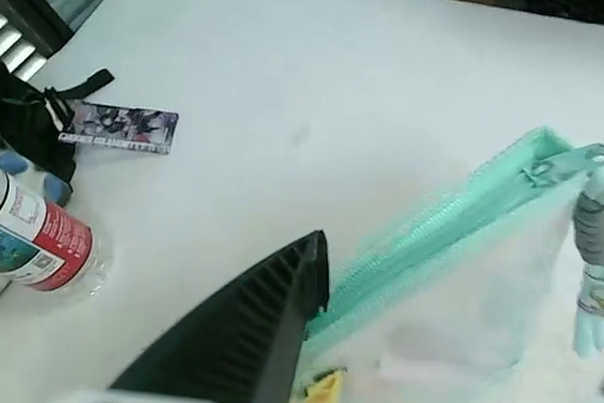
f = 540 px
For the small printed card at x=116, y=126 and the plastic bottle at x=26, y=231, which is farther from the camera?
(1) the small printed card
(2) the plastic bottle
1
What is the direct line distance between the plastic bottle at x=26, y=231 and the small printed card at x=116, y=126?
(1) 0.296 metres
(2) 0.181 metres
2
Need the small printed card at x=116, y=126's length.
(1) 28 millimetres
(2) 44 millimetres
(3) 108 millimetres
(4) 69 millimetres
3
